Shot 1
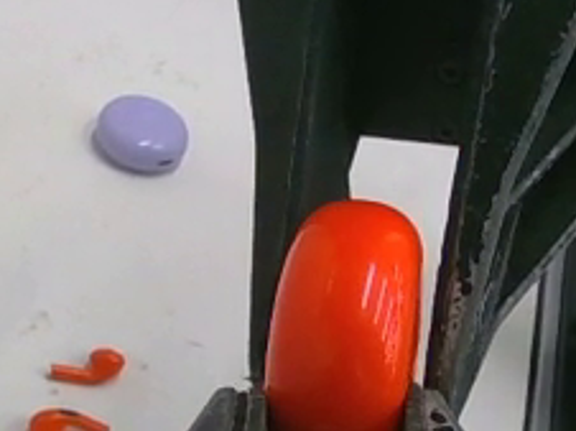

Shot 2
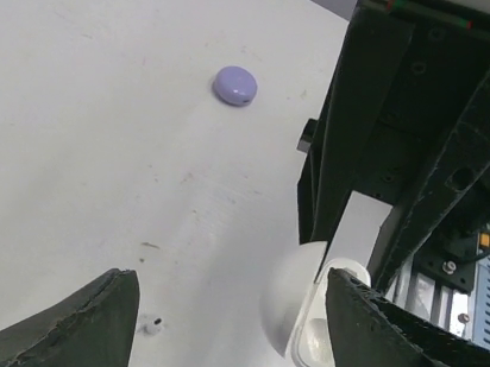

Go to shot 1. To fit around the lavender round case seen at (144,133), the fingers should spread 4.9 centimeters.
